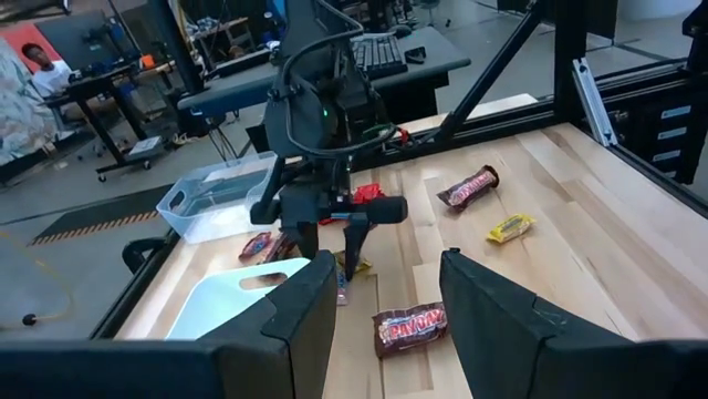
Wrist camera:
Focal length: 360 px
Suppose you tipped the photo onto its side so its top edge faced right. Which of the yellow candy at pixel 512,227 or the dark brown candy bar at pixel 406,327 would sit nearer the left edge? the dark brown candy bar
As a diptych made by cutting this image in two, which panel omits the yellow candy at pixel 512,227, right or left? left
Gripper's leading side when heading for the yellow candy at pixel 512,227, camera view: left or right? right
